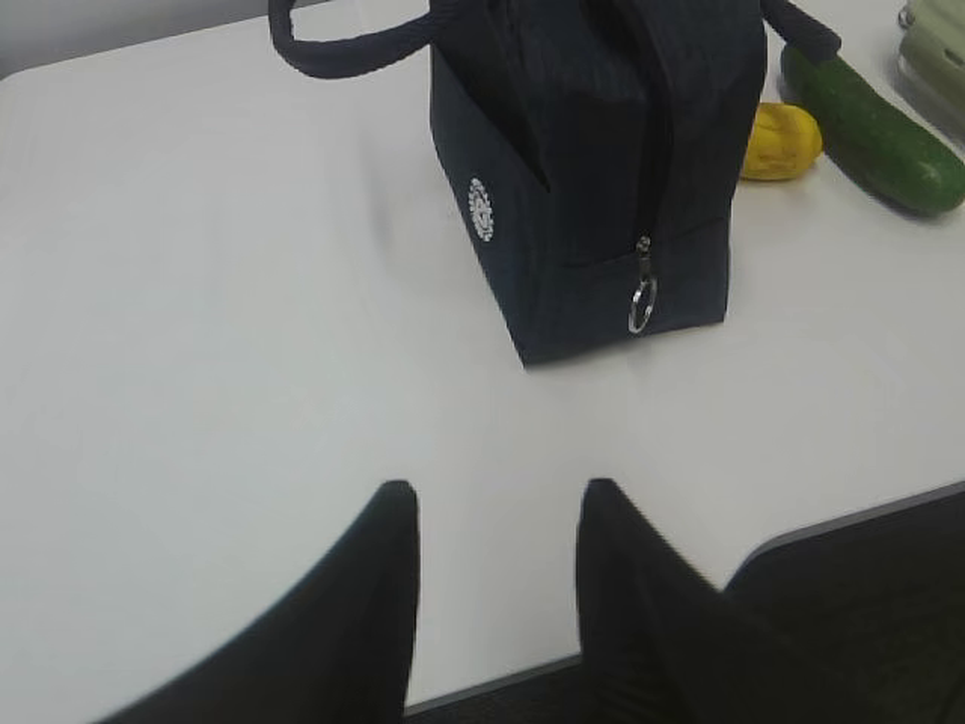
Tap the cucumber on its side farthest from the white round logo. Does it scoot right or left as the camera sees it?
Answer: left
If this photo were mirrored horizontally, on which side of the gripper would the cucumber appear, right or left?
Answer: left
